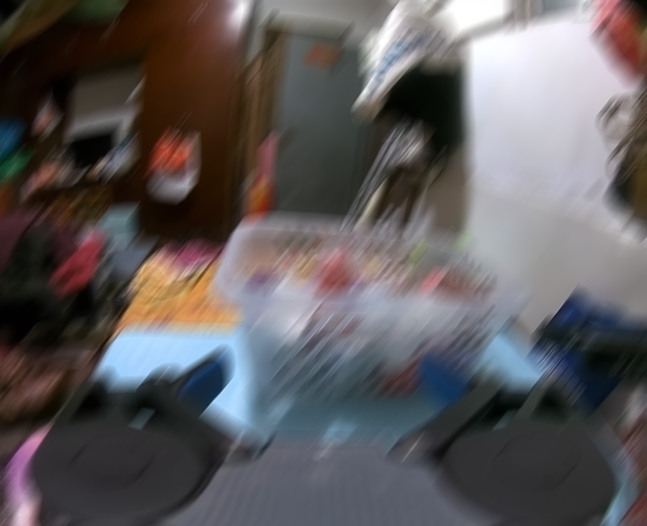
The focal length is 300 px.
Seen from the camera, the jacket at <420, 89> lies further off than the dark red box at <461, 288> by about 66cm.
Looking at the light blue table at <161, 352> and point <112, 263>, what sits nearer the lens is the light blue table at <161, 352>.
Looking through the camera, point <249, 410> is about 26cm away.
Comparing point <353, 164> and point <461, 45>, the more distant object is point <353, 164>.
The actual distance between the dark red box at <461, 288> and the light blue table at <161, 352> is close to 34cm.
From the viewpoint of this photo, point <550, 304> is 71cm away.
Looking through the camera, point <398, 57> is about 85cm away.
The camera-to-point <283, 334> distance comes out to 22cm.
